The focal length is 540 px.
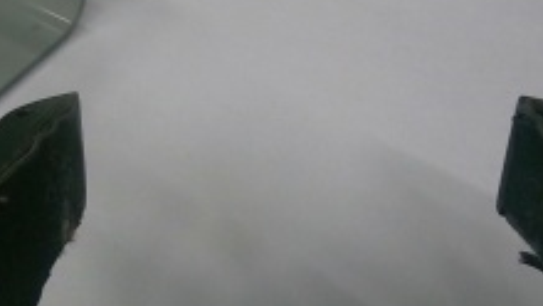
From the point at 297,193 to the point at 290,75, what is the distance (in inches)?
1.69

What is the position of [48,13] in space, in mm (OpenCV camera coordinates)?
(-69, -43, 158)

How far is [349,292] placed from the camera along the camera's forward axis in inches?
5.23

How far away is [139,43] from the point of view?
0.568 ft

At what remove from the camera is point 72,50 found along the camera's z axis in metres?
0.169

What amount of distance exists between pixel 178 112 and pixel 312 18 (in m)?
0.062

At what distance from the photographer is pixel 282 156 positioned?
0.153 metres

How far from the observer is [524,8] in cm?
19.9

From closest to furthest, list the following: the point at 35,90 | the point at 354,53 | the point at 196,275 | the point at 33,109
the point at 33,109 → the point at 196,275 → the point at 35,90 → the point at 354,53

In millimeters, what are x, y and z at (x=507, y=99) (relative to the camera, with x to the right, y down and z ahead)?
(74, -17, 172)

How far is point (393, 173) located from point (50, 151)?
10.0cm

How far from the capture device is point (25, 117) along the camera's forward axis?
83mm

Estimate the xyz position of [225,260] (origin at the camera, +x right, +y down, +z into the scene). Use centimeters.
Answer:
(-1.1, 2.6, 13.4)

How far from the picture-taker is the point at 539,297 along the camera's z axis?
13.7 centimetres

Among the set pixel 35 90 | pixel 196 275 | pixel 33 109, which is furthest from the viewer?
pixel 35 90

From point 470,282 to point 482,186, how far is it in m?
0.029

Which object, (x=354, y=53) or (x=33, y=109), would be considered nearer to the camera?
(x=33, y=109)

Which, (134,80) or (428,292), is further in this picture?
(134,80)

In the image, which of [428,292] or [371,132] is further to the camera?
[371,132]

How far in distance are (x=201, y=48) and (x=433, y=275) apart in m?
0.097

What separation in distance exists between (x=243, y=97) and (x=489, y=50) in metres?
0.087

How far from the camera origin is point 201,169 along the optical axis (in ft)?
0.486

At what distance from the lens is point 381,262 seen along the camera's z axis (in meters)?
0.138
